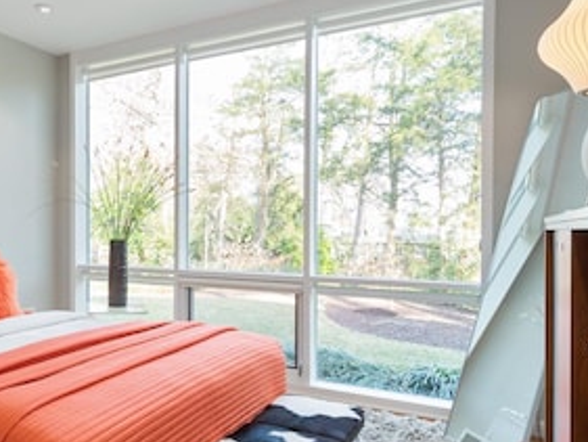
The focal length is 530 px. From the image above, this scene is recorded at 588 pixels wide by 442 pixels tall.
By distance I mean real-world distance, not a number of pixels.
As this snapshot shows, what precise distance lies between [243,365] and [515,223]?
5.49 feet

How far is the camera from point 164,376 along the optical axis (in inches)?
72.1

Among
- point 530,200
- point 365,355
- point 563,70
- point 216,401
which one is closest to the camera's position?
point 216,401

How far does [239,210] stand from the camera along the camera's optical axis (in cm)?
387

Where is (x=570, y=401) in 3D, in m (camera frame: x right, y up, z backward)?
(0.71, -0.49, -1.66)

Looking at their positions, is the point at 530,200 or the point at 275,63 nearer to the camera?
the point at 530,200

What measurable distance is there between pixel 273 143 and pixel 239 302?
1.16 meters

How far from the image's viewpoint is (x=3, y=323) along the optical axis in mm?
2520

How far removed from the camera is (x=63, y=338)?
87.2 inches

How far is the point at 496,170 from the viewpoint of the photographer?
3.30m

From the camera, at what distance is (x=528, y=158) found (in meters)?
3.16

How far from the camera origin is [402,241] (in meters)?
3.51

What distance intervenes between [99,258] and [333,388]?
2158mm

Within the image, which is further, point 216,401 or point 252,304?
point 252,304

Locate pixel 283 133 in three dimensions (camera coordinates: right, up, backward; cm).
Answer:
(-12, 60, -378)

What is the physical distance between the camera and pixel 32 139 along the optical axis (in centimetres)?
399

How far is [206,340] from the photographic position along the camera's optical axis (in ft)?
7.95

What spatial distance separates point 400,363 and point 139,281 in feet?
6.52

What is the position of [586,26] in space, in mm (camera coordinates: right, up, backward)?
(976, 683, -2225)

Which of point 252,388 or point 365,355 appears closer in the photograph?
point 252,388

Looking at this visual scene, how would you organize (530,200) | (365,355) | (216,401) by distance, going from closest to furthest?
(216,401), (530,200), (365,355)

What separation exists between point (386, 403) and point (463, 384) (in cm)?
60

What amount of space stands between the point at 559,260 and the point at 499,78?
1.69m
